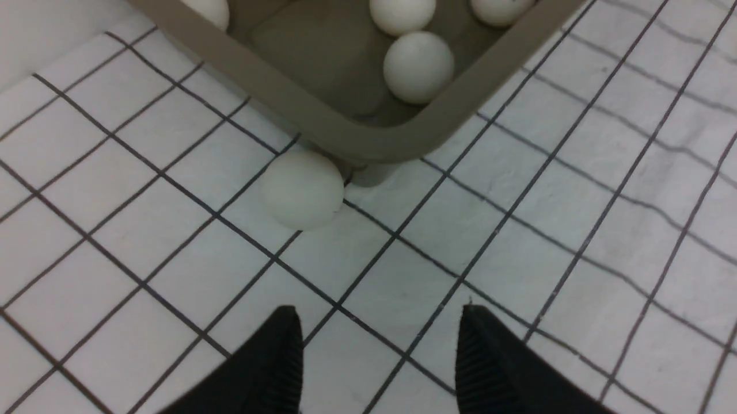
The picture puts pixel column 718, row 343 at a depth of 24.8 cm.
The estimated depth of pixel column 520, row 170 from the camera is 29.3 cm.
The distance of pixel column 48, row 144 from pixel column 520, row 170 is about 26.2 cm.
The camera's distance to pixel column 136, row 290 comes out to 25.0 cm.
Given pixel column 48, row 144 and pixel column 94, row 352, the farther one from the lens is pixel column 48, row 144.
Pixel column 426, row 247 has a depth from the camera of 26.7 cm.
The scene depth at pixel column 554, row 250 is 26.9 cm.
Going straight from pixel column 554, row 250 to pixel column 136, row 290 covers 20.9 cm.
